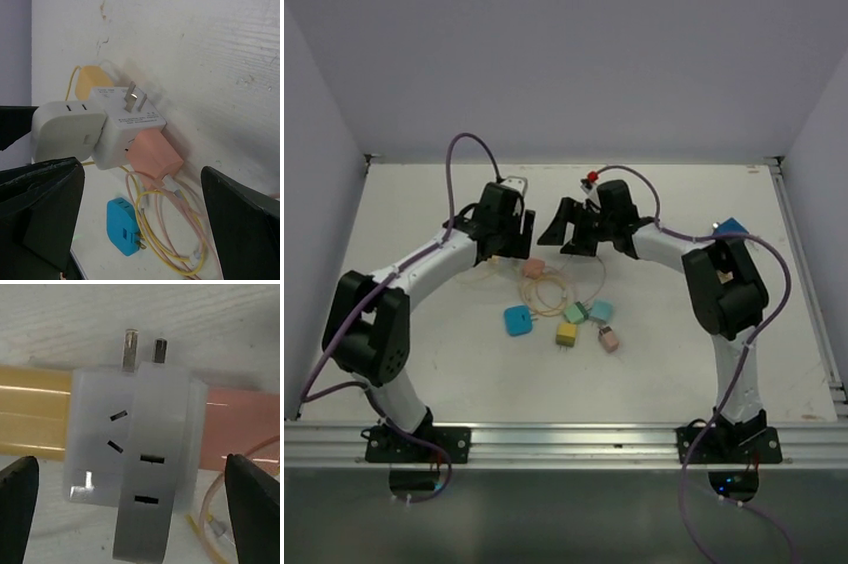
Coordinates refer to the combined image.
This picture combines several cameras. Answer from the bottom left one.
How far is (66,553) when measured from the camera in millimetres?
256

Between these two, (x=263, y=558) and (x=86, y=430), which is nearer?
(x=263, y=558)

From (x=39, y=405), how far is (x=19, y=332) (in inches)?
2.36

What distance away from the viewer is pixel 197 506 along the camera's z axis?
0.248 meters

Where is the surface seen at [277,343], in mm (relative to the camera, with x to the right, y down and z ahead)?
(77, -45, 229)

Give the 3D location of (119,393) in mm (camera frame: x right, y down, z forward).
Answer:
(-8, -13, 175)

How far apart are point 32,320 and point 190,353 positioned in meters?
0.090

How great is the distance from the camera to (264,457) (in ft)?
0.676

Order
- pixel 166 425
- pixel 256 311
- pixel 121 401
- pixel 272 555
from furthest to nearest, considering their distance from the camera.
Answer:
pixel 256 311 > pixel 121 401 > pixel 166 425 > pixel 272 555

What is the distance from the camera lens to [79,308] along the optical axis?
0.229 meters

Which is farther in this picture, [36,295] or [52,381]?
[36,295]

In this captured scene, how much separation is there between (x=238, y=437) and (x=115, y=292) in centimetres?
10.2

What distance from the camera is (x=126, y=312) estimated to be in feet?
0.751

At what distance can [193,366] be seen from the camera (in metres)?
0.233

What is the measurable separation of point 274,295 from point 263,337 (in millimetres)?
24

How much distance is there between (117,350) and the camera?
233 millimetres

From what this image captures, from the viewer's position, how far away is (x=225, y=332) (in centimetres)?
22.9
